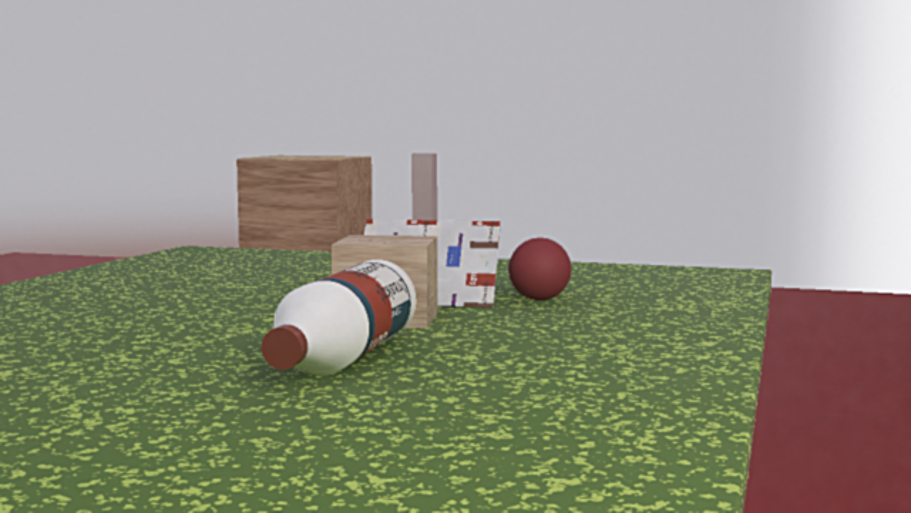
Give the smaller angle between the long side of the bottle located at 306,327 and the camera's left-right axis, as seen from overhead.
75 degrees
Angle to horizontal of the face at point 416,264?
90 degrees
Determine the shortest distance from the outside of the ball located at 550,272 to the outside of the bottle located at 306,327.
20.3 cm
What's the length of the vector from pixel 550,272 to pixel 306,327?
39.7 cm
